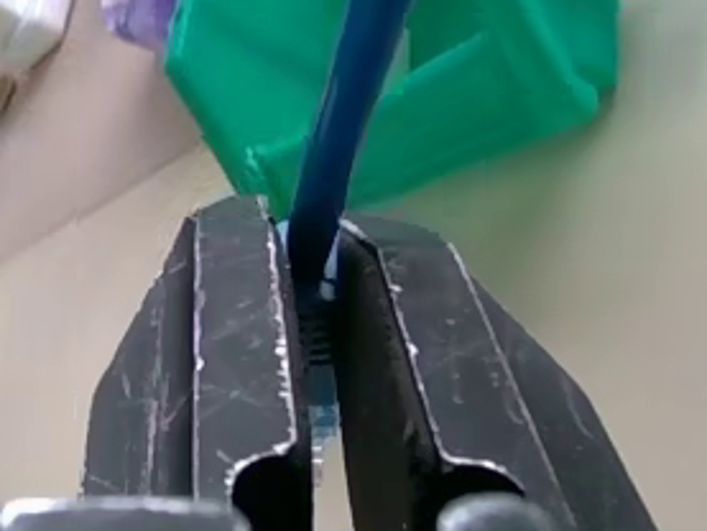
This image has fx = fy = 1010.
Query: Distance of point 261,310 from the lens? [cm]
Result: The camera is 7.4 cm from point 261,310.
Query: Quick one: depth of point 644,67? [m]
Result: The depth is 0.253 m.
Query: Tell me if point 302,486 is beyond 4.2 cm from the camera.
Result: yes
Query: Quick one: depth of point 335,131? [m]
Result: About 0.081 m from the camera.
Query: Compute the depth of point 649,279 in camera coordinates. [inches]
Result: 9.1 in from the camera.
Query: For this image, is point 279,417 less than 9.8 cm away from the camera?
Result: yes
